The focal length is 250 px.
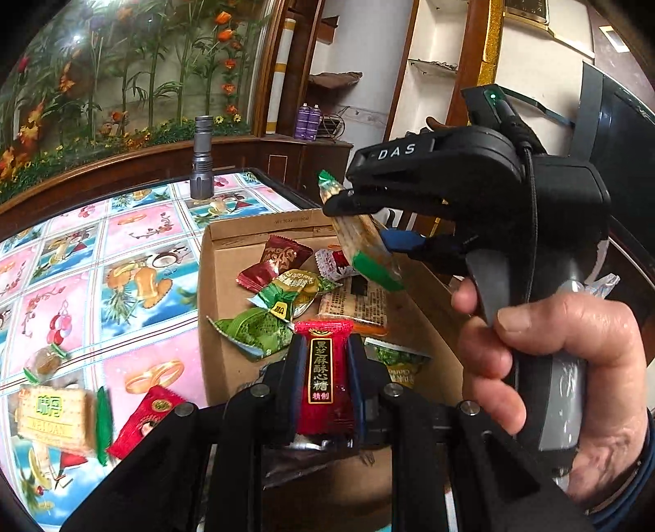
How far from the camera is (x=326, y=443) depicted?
9.5 cm

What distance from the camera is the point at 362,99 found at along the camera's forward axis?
1.31 metres

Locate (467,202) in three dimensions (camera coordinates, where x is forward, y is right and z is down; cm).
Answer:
(10.0, 6.5, -3.4)

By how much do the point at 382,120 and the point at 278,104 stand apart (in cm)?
64.5

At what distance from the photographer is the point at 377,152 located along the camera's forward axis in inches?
4.44

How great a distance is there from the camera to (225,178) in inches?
19.18

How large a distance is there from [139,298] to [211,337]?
0.11 metres

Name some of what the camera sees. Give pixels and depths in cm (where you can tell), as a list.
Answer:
- red packet (143, 422): 10.6 cm
- cardboard box (229, 254): 27.7 cm
- cracker pack (364, 246): 15.9 cm
- red candy (326, 377): 10.0 cm
- small round sweet (43, 362)
- flashlight (203, 158): 36.5 cm

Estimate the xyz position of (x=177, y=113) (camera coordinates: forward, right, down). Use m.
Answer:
(0.880, -0.731, -0.794)

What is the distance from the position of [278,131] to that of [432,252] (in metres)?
1.54

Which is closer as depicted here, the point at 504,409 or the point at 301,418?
the point at 504,409

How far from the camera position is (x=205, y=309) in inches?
6.86

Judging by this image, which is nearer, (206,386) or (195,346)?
(206,386)

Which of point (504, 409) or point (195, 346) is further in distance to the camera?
point (195, 346)

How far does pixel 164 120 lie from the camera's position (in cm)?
85.1

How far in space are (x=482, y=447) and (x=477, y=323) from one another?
5.9cm

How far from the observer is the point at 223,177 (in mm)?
488

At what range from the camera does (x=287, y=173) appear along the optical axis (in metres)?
1.35
